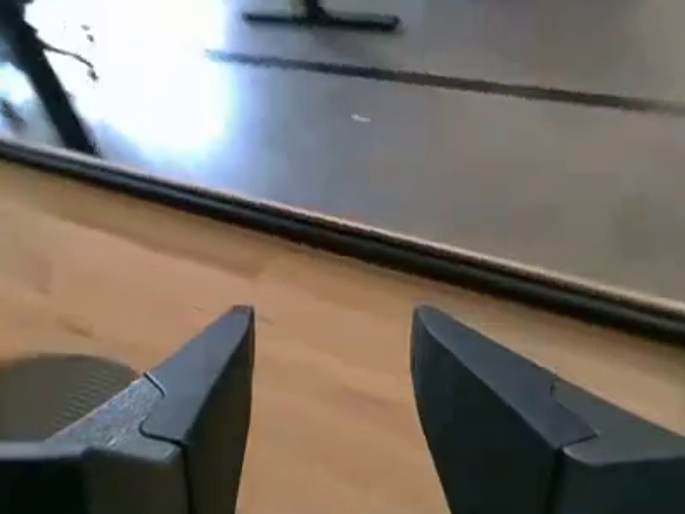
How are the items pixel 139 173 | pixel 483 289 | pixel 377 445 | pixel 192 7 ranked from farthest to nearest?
pixel 192 7 > pixel 139 173 > pixel 483 289 > pixel 377 445

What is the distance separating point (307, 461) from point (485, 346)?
1.123 ft

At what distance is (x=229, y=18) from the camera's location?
2604mm

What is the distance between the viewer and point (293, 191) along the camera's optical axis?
1756mm

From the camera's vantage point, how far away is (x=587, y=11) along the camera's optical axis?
228.7 cm

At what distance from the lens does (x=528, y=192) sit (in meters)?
1.653

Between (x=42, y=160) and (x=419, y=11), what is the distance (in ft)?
7.012

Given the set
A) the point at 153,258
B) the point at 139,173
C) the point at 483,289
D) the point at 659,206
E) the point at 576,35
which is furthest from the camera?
the point at 576,35

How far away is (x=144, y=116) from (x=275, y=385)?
1944 millimetres

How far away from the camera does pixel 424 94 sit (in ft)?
6.623

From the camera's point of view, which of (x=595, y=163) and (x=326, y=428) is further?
(x=595, y=163)

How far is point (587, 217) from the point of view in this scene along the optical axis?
1.572 meters

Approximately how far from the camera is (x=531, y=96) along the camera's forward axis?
1954 millimetres

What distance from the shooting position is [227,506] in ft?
0.260

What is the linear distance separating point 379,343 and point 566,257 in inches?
45.97

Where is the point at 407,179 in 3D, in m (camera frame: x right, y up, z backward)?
(0.194, 0.240, -1.741)

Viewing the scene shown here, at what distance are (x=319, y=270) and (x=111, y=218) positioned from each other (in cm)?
24.5

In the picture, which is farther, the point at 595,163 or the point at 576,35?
the point at 576,35

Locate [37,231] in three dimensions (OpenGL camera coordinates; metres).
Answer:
(-0.336, 0.028, -0.584)

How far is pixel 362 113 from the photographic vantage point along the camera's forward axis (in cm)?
198.9

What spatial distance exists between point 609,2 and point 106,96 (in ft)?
6.866

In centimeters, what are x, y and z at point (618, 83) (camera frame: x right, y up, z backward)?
(91.8, 58.2, -194.7)
